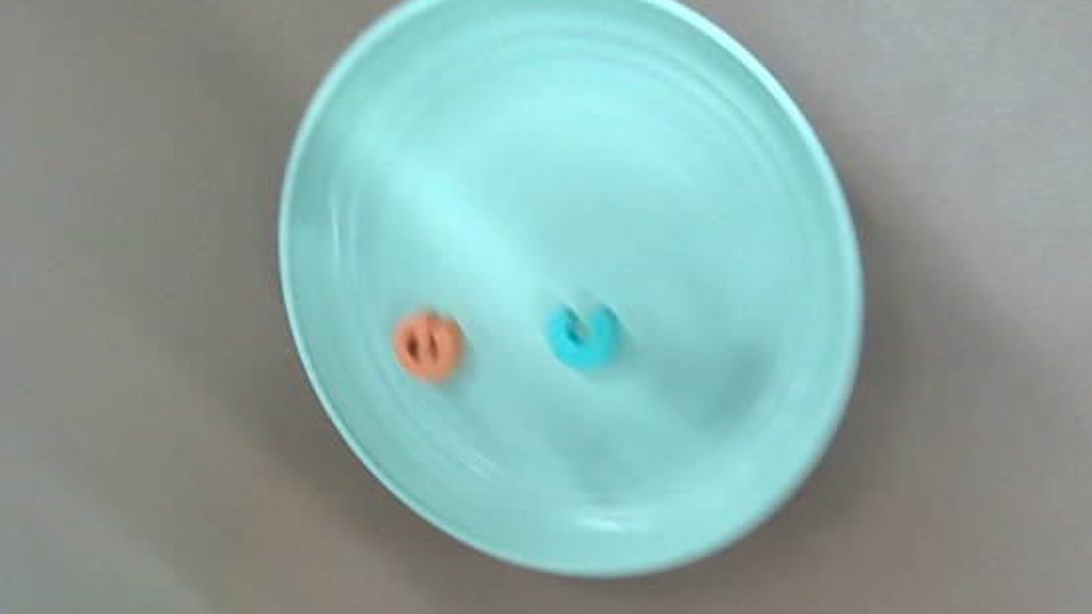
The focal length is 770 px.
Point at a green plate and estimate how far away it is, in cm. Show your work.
Pixel: (538, 147)
Edge pixels: (349, 51), (791, 492)
Size in pixels = √((791 - 349)² + (492 - 51)²) = 624 px
True size ≈ 19.5 cm
Depth = focal length × true size / size in pixels = 770 × 19.5 / 624 = 24.1 cm
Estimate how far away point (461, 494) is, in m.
0.294
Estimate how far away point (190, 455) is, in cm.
34.1
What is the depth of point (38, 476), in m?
0.370
